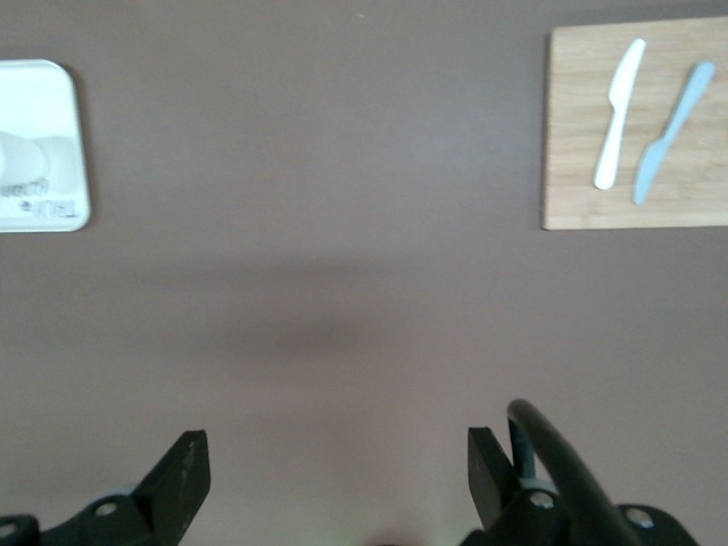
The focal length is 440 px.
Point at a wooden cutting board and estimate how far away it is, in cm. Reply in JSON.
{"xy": [688, 193], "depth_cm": 54.3}
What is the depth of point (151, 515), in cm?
11.2
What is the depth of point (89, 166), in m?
0.594
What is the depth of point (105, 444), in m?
0.671
